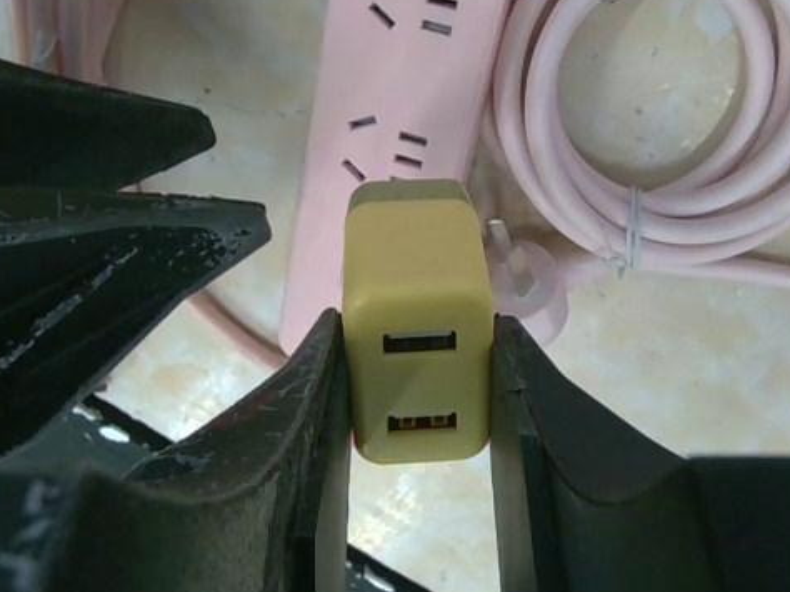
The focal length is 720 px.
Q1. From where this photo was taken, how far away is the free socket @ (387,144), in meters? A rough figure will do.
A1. 0.19 meters

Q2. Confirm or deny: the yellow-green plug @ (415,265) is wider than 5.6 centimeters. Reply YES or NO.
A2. NO

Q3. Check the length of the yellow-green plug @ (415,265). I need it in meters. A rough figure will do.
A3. 0.05 meters

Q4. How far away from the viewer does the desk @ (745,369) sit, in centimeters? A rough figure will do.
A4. 24 centimeters

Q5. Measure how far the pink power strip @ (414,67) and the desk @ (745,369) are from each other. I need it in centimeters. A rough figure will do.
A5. 15 centimeters

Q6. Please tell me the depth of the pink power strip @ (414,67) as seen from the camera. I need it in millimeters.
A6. 182 millimeters

